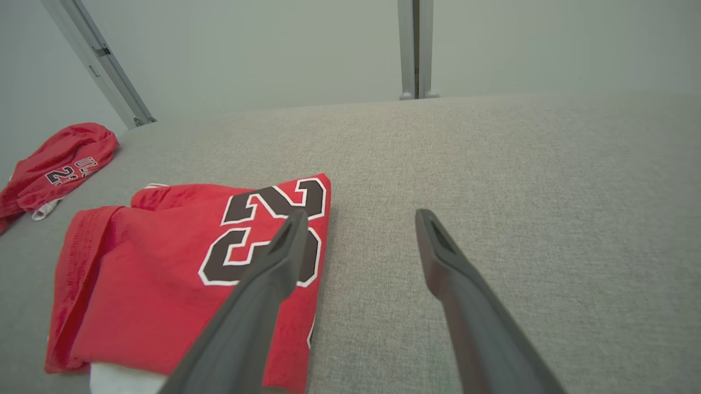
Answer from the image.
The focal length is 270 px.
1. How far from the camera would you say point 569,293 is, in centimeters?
16 centimeters
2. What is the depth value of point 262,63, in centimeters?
81 centimeters
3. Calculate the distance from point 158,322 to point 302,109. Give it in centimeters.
37 centimeters
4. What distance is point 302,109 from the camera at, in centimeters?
46 centimeters
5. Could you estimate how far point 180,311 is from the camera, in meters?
0.17 meters
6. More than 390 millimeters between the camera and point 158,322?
no
